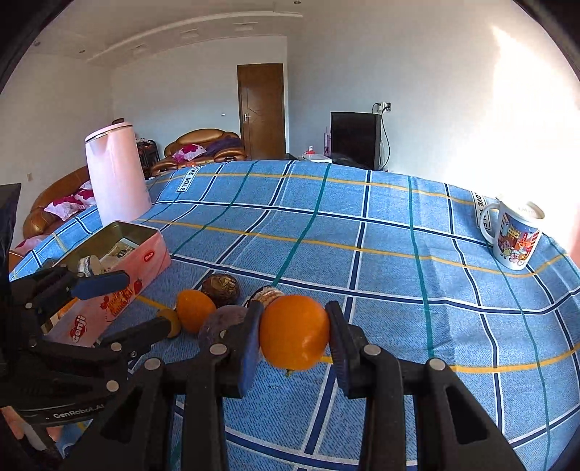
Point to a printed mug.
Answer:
(514,236)

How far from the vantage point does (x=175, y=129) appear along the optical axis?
130.42 inches

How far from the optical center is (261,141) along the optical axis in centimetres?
403.4

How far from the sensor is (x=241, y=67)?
10.045ft

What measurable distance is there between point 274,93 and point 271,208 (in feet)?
14.31

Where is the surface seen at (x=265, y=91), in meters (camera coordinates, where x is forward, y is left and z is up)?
(3.477, 0.523, 3.050)

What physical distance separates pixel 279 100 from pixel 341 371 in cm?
467.4

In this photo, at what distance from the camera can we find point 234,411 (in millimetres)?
118

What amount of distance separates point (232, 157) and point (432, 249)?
10.885ft

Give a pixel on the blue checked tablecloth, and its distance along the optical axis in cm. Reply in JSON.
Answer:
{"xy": [362, 225], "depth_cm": 32.3}

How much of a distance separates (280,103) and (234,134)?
120.3 centimetres

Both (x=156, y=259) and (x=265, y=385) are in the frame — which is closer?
(x=265, y=385)

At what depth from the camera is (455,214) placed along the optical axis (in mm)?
306

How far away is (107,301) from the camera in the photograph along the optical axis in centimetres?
16.8

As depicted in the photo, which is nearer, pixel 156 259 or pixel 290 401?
pixel 290 401

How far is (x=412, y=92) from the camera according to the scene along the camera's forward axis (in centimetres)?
101.8

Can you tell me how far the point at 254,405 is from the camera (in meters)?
0.12

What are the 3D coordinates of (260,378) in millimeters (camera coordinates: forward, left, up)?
(142, 23, -94)

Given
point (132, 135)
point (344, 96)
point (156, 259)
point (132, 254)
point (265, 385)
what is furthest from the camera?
point (344, 96)
